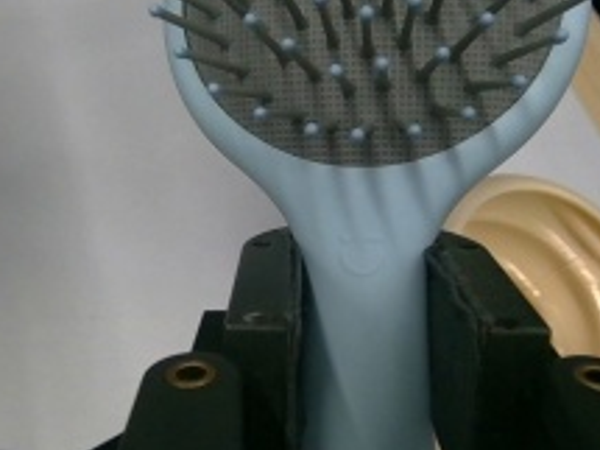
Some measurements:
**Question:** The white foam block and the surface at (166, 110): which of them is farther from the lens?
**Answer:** The camera can't see the white foam block from here.

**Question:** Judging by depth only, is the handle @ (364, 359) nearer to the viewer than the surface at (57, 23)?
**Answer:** yes

